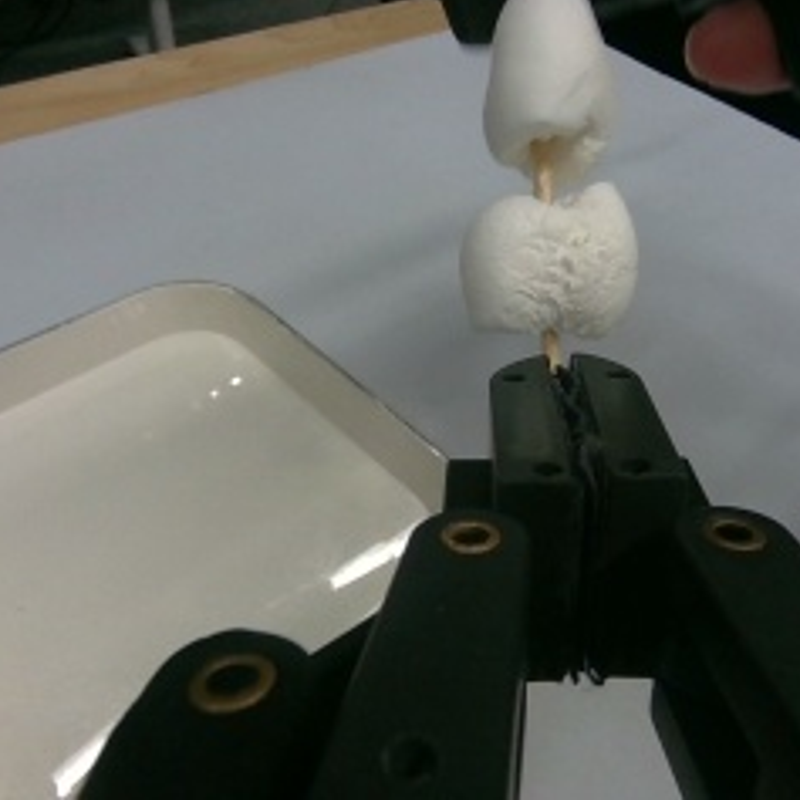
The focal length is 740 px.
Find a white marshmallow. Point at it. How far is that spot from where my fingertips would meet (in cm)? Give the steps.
Where the fingertips would meet: at (552, 444), depth ≈ 11.4 cm
White marshmallow: at (545, 251), depth ≈ 9.7 cm
Forward = object depth − fingertip depth = 9.7 − 11.4 = -1.7 cm
Right of the fingertips ≈ -0.2 cm
Down from the fingertips ≈ -2.6 cm
Straight-line distance = √(forward² + right² + down²) = √((-1.7)² + (-0.2)² + (-2.6)²) = 3.1 cm
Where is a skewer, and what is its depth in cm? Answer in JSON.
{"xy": [545, 167], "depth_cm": 11.0}
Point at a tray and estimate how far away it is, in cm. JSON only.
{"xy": [143, 487], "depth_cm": 22.6}
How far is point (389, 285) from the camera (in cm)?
30.9
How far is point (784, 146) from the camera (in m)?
0.449
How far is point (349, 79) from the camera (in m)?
0.433
